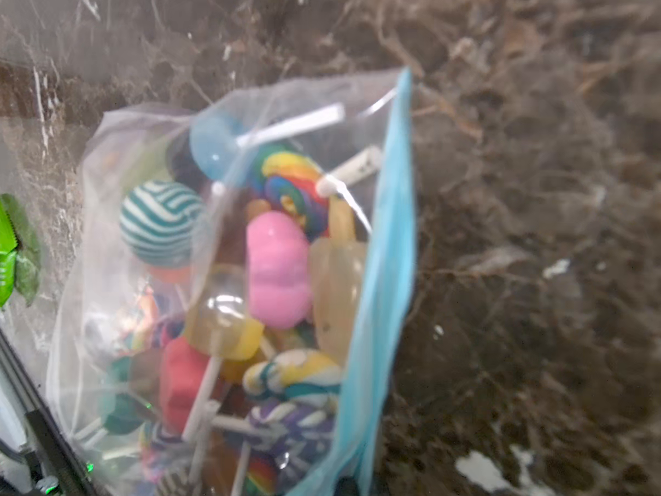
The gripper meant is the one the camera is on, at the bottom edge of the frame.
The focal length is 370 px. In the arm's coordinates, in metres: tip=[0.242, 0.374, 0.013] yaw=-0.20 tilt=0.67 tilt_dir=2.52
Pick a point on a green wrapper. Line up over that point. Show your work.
Green wrapper: at (1, 250)
Where the gripper would land: (375, 483)
Error right in the image ≈ -0.337 m
Error up in the image ≈ 0.034 m
Image right, in the arm's axes = (cos(yaw), sin(yaw)) = (cos(-0.20), sin(-0.20)) = (0.980, -0.199)
Image up, in the arm's axes = (-sin(yaw), cos(yaw)) = (0.199, 0.980)
Move = error right * image right + error up * image up = -0.337 * (0.980, -0.199) + 0.034 * (0.199, 0.980) = (-0.323, 0.100) m
Goal = tip + move = (0.242, 0.374) + (-0.323, 0.100) = (-0.081, 0.474) m
Length of the move = sqrt((-0.323)^2 + 0.100^2) = 0.338 m
Lined up to begin with (within 0.02 m)? 0.338 >= 0.02, so no
